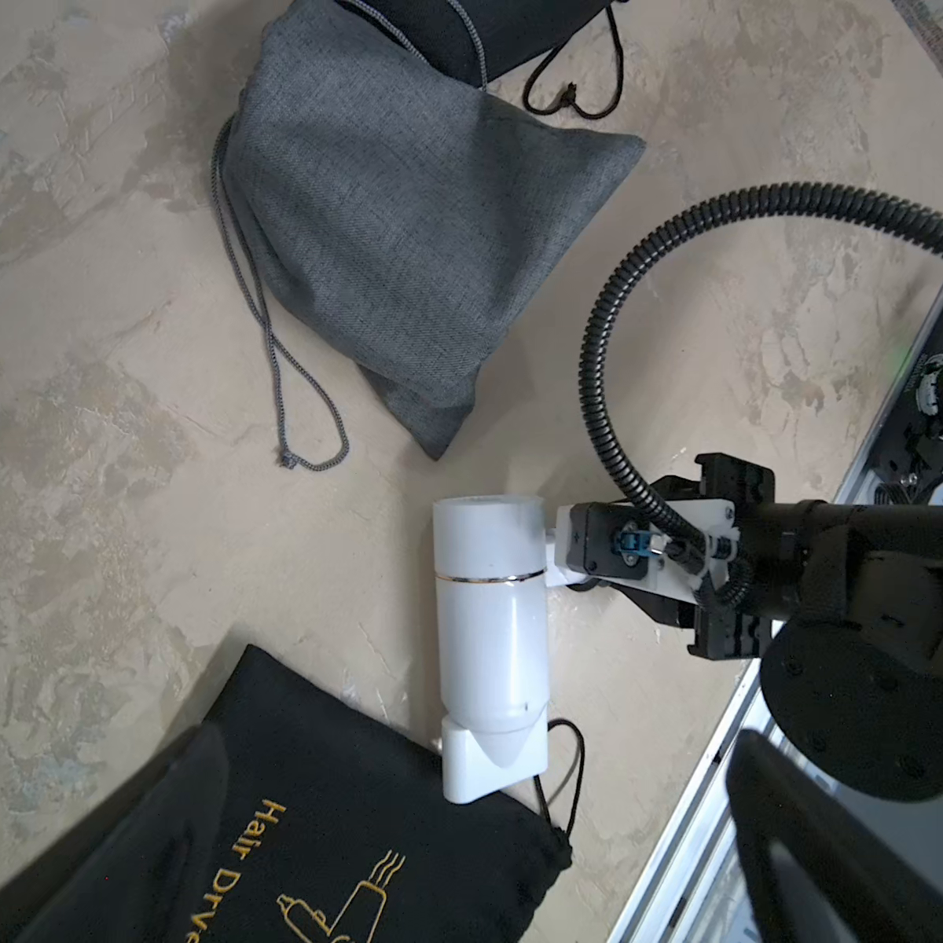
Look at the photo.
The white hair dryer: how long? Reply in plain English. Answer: Judging from the image, the white hair dryer is about 16.0 centimeters long.
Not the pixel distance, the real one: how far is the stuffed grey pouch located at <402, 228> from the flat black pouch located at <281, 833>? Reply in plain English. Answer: The Euclidean distance from the stuffed grey pouch located at <402, 228> to the flat black pouch located at <281, 833> measures 31.6 centimeters.
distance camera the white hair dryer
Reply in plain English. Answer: Judging by eye, the white hair dryer is 28.9 centimeters from the camera.
